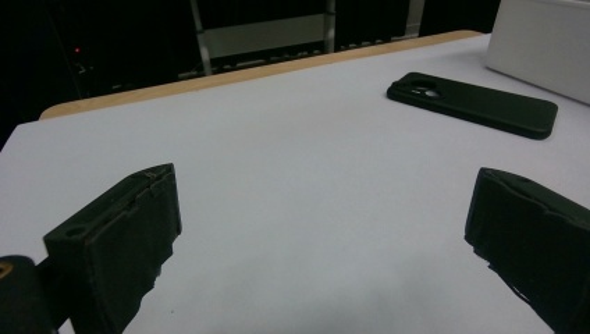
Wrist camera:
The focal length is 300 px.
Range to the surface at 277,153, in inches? 11.0in
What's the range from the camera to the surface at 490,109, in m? 0.311m
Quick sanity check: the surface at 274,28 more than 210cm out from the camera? no
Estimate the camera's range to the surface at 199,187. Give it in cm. 24.4cm
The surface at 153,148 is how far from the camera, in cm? 29.1cm
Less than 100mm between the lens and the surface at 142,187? yes
